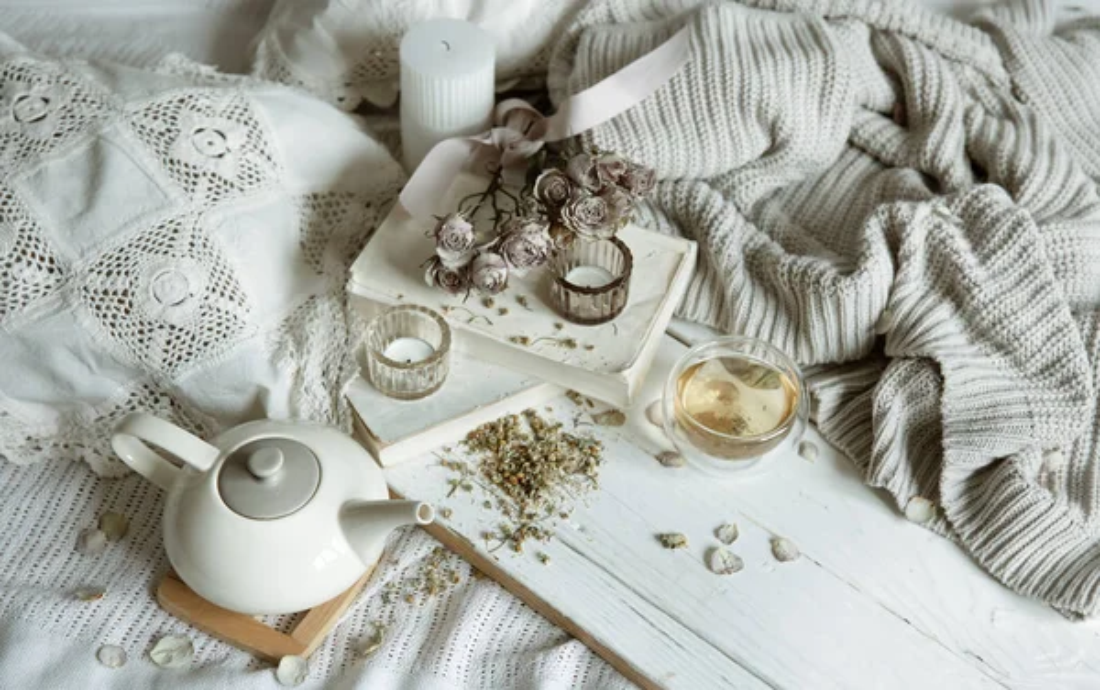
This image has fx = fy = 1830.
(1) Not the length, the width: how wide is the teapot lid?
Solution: 0.07 m.
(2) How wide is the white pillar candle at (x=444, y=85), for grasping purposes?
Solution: 0.07 m.
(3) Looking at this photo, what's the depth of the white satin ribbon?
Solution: 1.50 m.
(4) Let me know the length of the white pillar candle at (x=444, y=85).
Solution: 0.13 m.
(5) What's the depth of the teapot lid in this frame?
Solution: 1.26 m.
